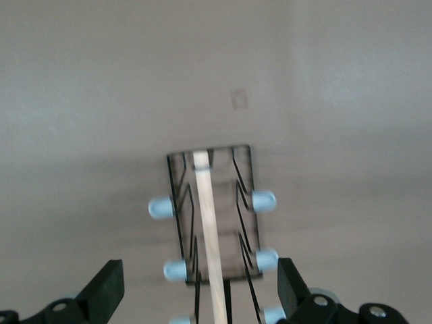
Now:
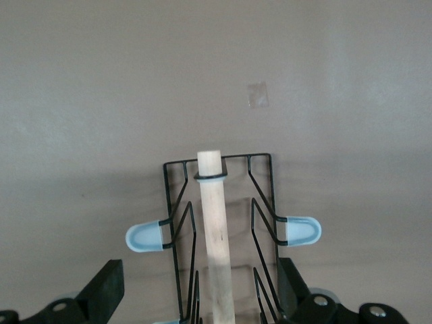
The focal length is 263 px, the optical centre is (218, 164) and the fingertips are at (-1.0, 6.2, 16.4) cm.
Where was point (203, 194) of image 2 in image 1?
[197, 178]
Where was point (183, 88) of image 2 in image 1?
[180, 95]
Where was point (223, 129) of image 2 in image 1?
[212, 127]
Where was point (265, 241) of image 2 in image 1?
[247, 213]
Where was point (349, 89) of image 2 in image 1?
[310, 92]
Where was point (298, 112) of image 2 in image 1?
[270, 111]
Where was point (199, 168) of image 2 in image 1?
[194, 162]
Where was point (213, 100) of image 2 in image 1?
[204, 104]
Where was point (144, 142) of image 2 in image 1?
[150, 138]
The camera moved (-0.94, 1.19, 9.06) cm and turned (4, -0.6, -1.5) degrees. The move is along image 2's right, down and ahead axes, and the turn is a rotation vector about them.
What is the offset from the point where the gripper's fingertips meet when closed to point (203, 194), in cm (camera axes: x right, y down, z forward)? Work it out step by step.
In image 1: (197, 178)
Lens distortion: small
Corrected for the turn = (197, 178) rotated by (-4, 0.6, 1.5) degrees = (199, 196)
Shift in x = 199 - 203 = -4 px, too small to triangulate
Depth ≈ 15.2 cm
Right of the camera = (x - centre x) * depth / focal length = (203 - 218) * 15.2 / 263 = -0.9 cm
Down from the camera = (y - centre y) * depth / focal length = (194 - 164) * 15.2 / 263 = 1.7 cm
Offset = (right, down, depth) - fingertips = (-0.9, 1.7, 15.2) - (-1.0, 6.2, 16.4) = (0.1, -4.5, -1.2) cm
Between the fingers? no
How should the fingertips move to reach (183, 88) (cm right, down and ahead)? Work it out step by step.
In image 1: (180, 95)
Lens distortion: small
Corrected for the turn = (180, 95) rotated by (-4, 0.6, 1.5) degrees = (185, 113)
Shift in y = 113 - 88 = 25 px
Pixels from centre = 113 - 164 = -51 px
Depth = (focal length * move down - pixels from centre * move ahead) / shift = (263 * 1.19 - (-51) * 9.06) / 25 = (312.97 - (-462.06)) / 25 = 775.03 / 25 = 31.0 cm
Right of the camera = (x - centre x) * depth / focal length = (183 - 218) * 31.0 / 263 = -4.1 cm
Down from the camera = (y - centre y) * depth / focal length = (88 - 164) * 31.0 / 263 = -9.0 cm
Offset = (right, down, depth) - fingertips = (-4.1, -9.0, 31.0) - (-1.0, 6.2, 16.4) = (-3.1, -15.2, 14.6) cm
Between the fingers? no
